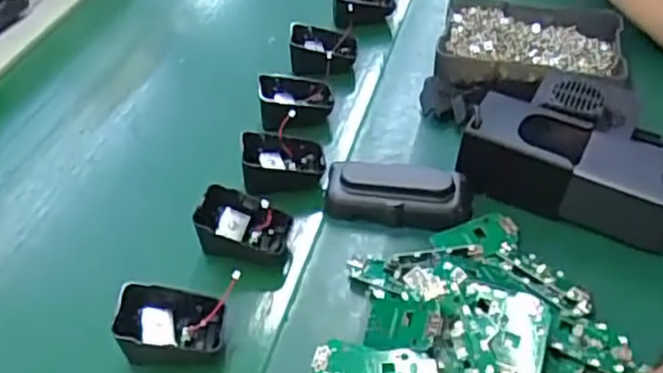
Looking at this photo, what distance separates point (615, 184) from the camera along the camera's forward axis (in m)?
0.491

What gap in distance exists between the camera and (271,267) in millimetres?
508

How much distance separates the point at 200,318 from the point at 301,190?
14.3cm

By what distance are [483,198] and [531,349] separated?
6.17 inches

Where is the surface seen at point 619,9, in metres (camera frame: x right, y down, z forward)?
(0.285, -0.176, 0.696)

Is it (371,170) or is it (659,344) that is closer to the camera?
(659,344)

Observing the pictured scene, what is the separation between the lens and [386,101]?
2.105ft

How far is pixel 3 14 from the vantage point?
0.815 metres

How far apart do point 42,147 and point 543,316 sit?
0.460 meters

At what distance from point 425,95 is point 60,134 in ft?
1.126

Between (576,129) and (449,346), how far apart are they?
8.14 inches

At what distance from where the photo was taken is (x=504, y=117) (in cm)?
53.2

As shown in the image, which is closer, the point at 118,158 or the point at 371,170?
the point at 371,170

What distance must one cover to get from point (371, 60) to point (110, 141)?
11.64 inches

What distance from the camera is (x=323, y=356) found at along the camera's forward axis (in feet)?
1.436

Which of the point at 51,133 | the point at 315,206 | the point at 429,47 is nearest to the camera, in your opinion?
the point at 315,206

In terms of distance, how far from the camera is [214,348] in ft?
1.475

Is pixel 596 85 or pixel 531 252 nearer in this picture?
pixel 531 252

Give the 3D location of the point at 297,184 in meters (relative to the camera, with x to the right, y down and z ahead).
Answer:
(-0.028, -0.002, 0.558)

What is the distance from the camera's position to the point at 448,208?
0.517 m

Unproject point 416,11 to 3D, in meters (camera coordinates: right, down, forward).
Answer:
(0.095, -0.198, 0.776)

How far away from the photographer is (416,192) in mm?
519

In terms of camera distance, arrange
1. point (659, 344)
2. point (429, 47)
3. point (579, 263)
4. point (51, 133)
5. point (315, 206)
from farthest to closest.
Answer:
point (429, 47) → point (51, 133) → point (315, 206) → point (579, 263) → point (659, 344)
